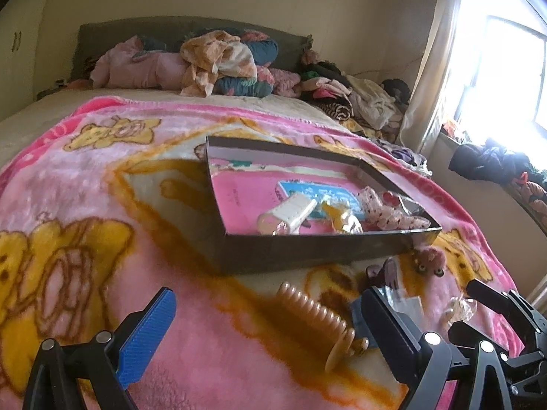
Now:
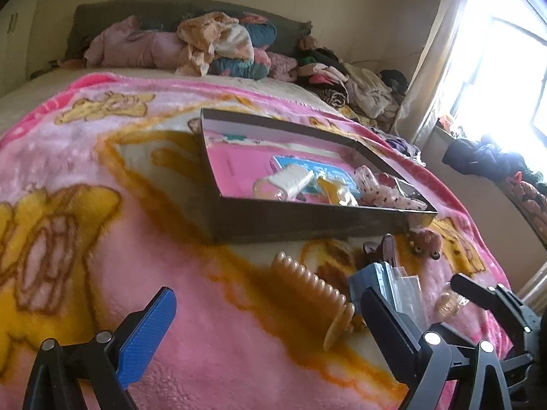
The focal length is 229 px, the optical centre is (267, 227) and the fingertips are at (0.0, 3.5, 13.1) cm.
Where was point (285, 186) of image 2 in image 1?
[288, 219]
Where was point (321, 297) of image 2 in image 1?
[323, 324]
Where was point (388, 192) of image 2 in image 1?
[391, 214]
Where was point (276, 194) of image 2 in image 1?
[279, 226]
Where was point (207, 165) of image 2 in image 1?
[213, 197]
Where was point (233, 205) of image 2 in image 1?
[237, 242]
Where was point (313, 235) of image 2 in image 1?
[316, 262]
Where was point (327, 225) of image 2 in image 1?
[330, 252]
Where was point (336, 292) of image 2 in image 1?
[338, 318]
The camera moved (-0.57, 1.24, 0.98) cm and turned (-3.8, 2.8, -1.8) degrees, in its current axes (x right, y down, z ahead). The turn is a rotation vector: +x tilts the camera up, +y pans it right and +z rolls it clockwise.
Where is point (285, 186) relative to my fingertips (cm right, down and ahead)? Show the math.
In image 1: (288, 219)
Lens distortion: small
Without the rotation = (288, 219) rotated by (3.8, -2.8, 1.8) degrees = (277, 204)
Disparity in y = 204 - 186 = 18 px
Pixels from centre = 204 - 227 = -23 px
Depth = (focal length * move down - pixels from centre * move ahead) / disparity = (229 * 1.24 - (-23) * 0.98) / 18 = (283.96 - (-22.54)) / 18 = 306.5 / 18 = 17.0 cm
Right of the camera = (x - centre x) * depth / focal length = (285 - 267) * 17.0 / 229 = 1.3 cm
Down from the camera = (y - centre y) * depth / focal length = (186 - 227) * 17.0 / 229 = -3.0 cm
From the fingertips = (right, down, depth) - fingertips = (1.3, -3.0, 17.0) - (0.0, 3.5, 13.1) = (1.3, -6.5, 3.9) cm
Between the fingers? no
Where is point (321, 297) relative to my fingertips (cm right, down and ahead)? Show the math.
In image 1: (323, 324)
Lens distortion: too large to triangulate
Depth ~ 13.6 cm
Right of the camera ~ 3.4 cm
Down from the camera ~ 4.4 cm
From the fingertips = (right, down, depth) - fingertips = (3.4, 4.4, 13.6) - (0.0, 3.5, 13.1) = (3.4, 0.9, 0.5) cm
Between the fingers? maybe
